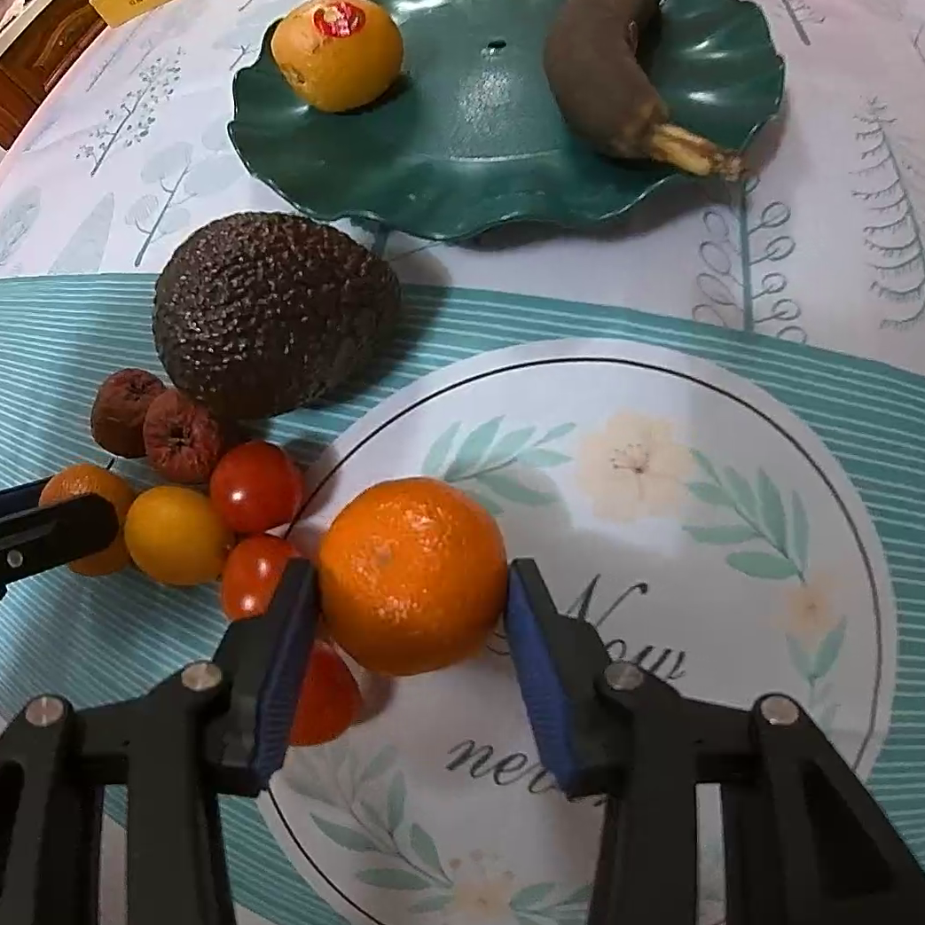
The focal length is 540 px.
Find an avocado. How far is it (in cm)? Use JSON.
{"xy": [272, 307], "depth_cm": 13.1}
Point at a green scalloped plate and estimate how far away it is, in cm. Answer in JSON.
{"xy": [469, 146], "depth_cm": 18.2}
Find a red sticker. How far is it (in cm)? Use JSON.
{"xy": [336, 19], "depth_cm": 16.4}
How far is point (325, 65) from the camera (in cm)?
17.4
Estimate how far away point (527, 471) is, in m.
0.148
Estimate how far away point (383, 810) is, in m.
0.130
